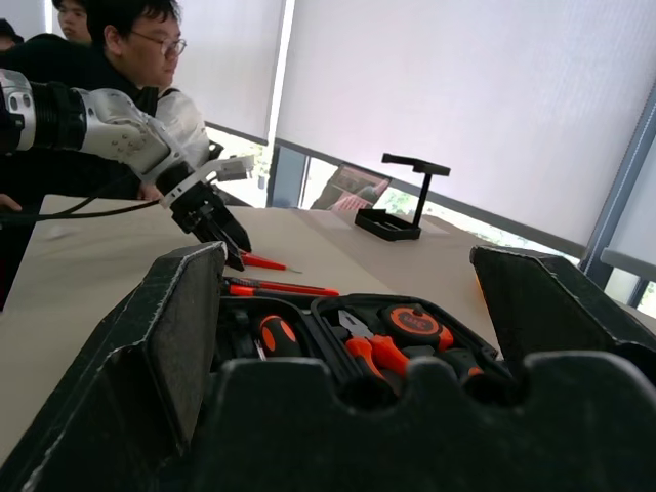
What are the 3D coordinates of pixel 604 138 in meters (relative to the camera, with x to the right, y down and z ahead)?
(0.562, -0.202, 0.812)

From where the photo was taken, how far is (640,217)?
0.79m

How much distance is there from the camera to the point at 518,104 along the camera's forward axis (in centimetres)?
93.8

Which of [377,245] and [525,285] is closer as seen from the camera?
[525,285]

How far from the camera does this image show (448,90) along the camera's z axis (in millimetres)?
1085

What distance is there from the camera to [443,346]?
358mm

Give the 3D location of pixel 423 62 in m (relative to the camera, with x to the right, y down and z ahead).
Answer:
(0.282, -0.504, 1.151)

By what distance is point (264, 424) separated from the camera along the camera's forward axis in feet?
0.14

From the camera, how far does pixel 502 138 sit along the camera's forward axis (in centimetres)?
96.7

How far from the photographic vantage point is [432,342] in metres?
0.35

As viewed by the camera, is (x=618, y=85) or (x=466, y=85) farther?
(x=466, y=85)

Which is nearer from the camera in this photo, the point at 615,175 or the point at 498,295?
the point at 498,295

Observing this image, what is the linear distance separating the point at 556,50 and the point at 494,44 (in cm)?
15.1

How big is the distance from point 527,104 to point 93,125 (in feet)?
2.92

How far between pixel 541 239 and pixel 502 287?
35.72 inches

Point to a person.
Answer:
(132, 51)

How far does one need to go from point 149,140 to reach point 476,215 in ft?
2.60

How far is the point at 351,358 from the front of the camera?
0.963ft
